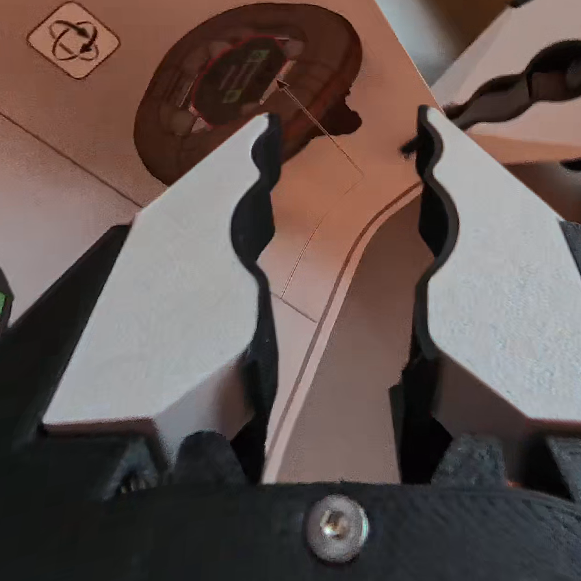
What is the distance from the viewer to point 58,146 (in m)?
0.143

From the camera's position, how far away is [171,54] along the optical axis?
0.142 m

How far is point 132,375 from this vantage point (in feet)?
0.249

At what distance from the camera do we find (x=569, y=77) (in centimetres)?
19.6

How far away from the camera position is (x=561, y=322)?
0.074 meters

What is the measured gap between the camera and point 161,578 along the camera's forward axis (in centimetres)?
5.6

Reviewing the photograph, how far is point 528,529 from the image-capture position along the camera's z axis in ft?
0.179

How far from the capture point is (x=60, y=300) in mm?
86
